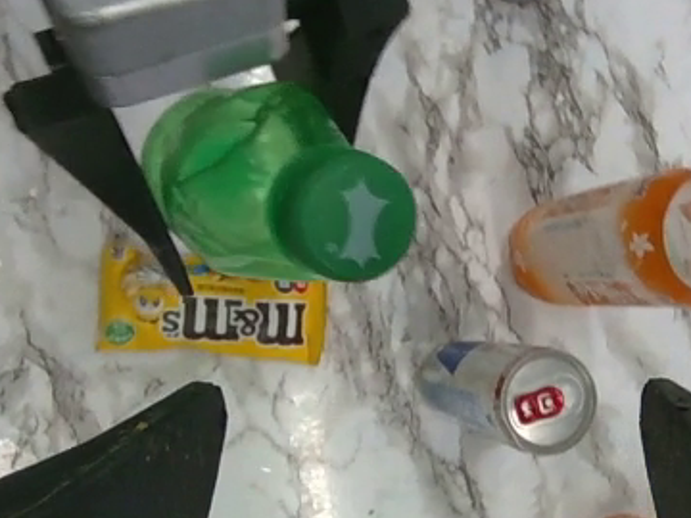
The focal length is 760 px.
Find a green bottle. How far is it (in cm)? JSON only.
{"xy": [252, 171], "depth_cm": 19.5}
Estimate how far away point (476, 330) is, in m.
0.493
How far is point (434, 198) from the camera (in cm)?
48.5
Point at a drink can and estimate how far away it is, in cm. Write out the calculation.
Location: (528, 396)
Opposite edges: (493, 433), (522, 346)
Span in the image = √((522 - 493)² + (433 - 346)²) = 92 px
Real span ≈ 4.4 cm
Depth = focal length · real span / span in the image = 760 · 4.4 / 92 = 36.3 cm
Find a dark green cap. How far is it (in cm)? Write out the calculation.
Location: (346, 210)
Opposite edges: (294, 173), (399, 260)
Span in the image = √((399 - 294)² + (260 - 173)²) = 136 px
Real span ≈ 3.1 cm
Depth = focal length · real span / span in the image = 760 · 3.1 / 136 = 17.3 cm
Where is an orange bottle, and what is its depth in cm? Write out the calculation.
Location: (678, 236)
Opposite edges: (660, 305), (664, 172)
Span in the image = √((664 - 660)² + (305 - 172)²) = 133 px
Real span ≈ 6.3 cm
Depth = focal length · real span / span in the image = 760 · 6.3 / 133 = 36.0 cm
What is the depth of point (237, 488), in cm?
44.2
